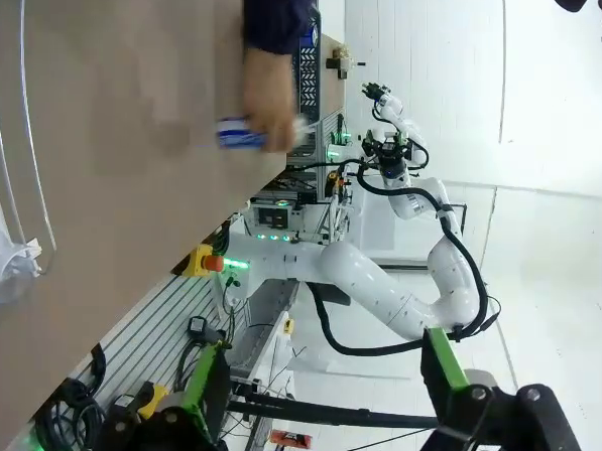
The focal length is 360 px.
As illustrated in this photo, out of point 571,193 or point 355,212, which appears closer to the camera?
point 355,212

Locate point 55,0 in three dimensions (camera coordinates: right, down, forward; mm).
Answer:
(-248, -230, 256)

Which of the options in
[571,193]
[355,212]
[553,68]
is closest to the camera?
[355,212]

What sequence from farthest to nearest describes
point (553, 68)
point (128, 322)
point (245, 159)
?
point (553, 68) → point (245, 159) → point (128, 322)

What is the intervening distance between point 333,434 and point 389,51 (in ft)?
14.041

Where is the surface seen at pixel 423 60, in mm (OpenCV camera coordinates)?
(1499, -2079, 4071)

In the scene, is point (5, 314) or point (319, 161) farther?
point (319, 161)

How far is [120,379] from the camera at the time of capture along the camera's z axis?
0.606 m

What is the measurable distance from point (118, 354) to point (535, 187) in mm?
5011

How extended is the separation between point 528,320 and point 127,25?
190.61 inches

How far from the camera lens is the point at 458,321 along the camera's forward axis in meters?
0.861

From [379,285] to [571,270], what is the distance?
5.105 metres

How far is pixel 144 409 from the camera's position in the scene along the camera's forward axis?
2.042ft

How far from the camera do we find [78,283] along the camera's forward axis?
353mm

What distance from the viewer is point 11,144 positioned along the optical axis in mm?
251

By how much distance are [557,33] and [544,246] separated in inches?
116.61

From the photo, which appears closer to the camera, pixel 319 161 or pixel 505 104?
pixel 319 161

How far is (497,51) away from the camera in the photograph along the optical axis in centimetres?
376.8

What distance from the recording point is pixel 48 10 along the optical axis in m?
0.252

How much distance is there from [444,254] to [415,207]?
0.206 metres

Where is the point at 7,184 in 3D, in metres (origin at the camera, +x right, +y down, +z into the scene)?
(-0.264, -0.040, 0.251)

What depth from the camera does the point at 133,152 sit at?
1.429ft

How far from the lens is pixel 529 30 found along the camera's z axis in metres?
3.534
